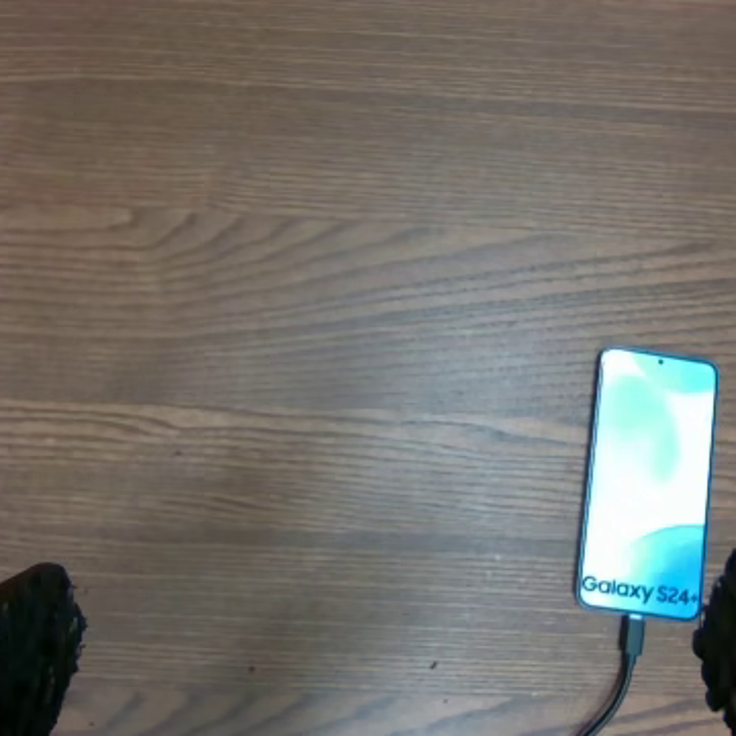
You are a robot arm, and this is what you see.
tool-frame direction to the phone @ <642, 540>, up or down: down
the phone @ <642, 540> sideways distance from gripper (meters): 0.144 to the right
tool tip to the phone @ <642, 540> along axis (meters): 0.240
